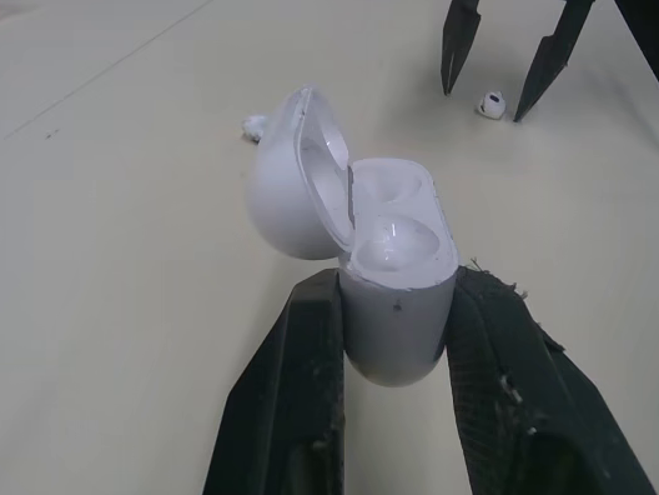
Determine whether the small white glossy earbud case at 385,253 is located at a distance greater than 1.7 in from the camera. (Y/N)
Y
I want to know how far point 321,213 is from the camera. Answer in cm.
8.5 cm
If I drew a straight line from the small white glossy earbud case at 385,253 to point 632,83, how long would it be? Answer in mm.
394 mm
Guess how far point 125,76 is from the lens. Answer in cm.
36.3 cm
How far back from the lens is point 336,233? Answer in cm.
8.5 cm
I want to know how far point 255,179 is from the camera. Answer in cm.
8.9 cm
